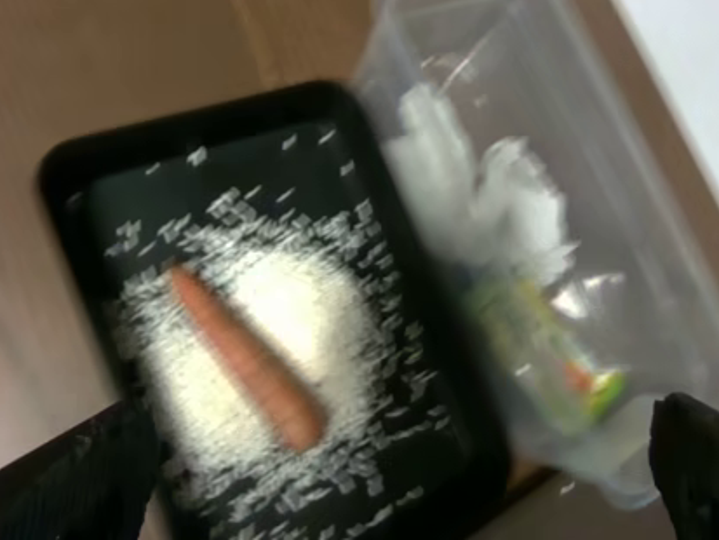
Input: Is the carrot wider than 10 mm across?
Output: Yes
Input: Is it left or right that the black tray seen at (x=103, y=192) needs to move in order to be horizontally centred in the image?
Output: Right
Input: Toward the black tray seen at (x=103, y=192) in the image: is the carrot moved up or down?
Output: Up
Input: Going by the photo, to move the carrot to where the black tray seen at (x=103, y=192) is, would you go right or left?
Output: Left
